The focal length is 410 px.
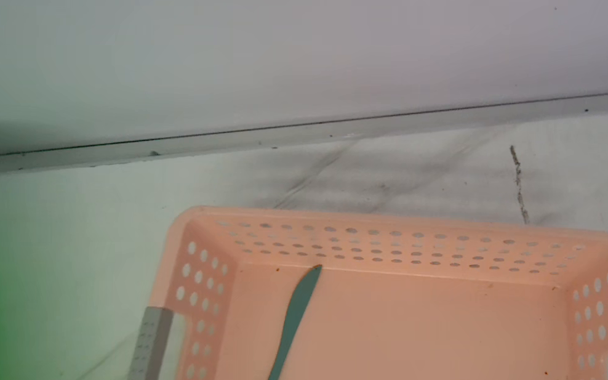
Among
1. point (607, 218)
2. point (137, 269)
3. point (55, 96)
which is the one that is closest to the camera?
point (607, 218)

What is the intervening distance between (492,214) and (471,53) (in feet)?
0.412

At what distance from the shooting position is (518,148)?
1.150 feet

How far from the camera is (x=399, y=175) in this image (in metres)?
0.363

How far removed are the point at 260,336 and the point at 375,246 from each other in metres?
0.114

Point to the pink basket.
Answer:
[592, 335]

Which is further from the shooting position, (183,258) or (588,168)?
(588,168)

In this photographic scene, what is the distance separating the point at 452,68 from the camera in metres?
0.353

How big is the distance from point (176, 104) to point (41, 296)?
18.7cm

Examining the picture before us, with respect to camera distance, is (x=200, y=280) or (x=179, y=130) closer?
(x=200, y=280)

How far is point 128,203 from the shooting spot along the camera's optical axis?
1.338 ft

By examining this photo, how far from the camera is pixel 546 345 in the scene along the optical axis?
0.895ft

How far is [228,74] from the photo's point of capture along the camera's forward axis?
377 mm

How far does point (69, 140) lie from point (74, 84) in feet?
0.274

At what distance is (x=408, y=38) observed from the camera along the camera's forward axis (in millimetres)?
331

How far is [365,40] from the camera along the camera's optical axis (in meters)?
0.336

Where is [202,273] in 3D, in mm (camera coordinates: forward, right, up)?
(304, -68, -56)

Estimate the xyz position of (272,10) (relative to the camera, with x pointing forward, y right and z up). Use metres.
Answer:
(0.322, -0.018, 0.117)
